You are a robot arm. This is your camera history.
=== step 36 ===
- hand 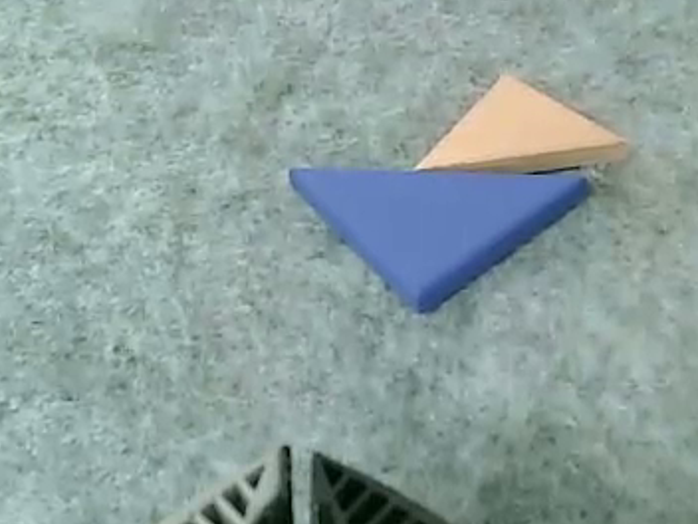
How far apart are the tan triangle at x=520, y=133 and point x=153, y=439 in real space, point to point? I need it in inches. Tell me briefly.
Best guess: 4.2 inches.
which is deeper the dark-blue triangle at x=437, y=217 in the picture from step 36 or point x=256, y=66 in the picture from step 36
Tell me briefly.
Farther: point x=256, y=66 in the picture from step 36
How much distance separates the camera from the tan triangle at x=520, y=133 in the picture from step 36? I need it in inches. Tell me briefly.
The tan triangle at x=520, y=133 in the picture from step 36 sits about 8.0 inches away.
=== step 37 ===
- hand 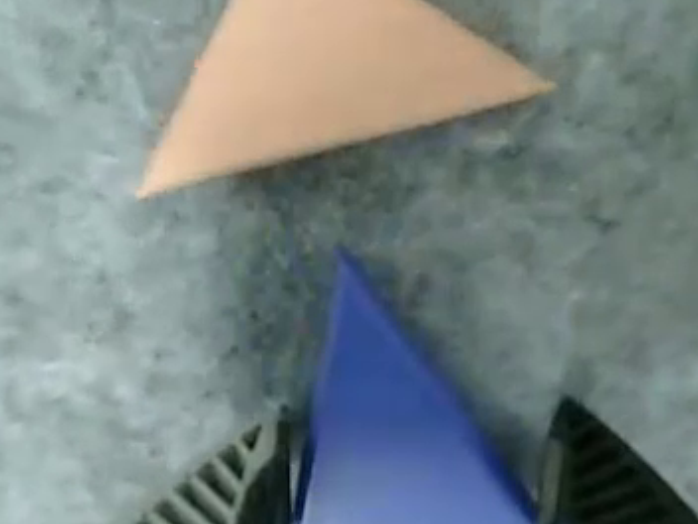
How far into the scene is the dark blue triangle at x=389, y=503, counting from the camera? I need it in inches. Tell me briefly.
4.5 inches from the camera.
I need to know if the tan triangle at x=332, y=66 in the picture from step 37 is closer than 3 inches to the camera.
No.
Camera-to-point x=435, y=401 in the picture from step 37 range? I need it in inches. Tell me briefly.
Around 4.4 inches.
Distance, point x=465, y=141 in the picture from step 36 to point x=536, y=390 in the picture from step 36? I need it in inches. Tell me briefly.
2.4 inches
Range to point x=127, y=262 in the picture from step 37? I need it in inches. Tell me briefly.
Estimated at 4.6 inches.
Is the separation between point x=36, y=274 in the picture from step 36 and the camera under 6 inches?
No.
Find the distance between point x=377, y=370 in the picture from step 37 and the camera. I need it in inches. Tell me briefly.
Looks like 4.4 inches.
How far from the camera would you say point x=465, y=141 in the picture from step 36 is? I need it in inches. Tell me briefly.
The depth is 8.1 inches.
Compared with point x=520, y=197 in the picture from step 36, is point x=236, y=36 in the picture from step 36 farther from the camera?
Yes.
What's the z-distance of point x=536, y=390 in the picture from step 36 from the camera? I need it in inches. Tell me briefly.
The depth is 7.1 inches.
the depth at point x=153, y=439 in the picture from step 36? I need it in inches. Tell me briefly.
Around 7.7 inches.
